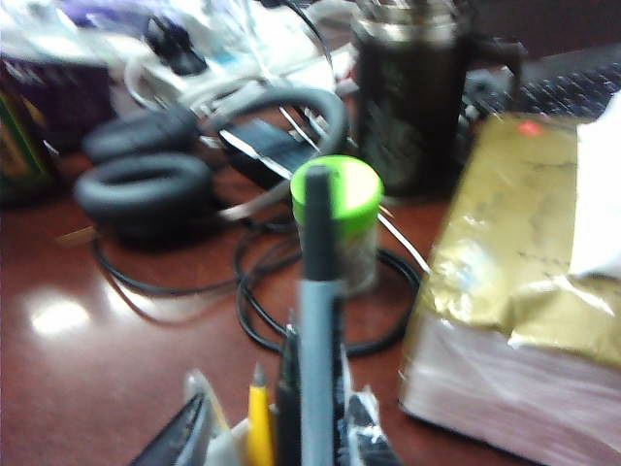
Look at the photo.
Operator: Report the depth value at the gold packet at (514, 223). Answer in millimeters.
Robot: Maybe 194 mm.
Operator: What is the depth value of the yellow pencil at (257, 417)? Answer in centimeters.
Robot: I'd say 11.5 cm.
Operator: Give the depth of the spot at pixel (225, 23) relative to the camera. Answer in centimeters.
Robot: Around 55.4 cm.
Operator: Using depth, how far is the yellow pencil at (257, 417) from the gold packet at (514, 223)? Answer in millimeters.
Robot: Roughly 139 mm.
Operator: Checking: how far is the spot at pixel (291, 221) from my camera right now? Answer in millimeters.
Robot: Maybe 352 mm.
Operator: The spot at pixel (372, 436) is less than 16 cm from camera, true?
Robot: Yes
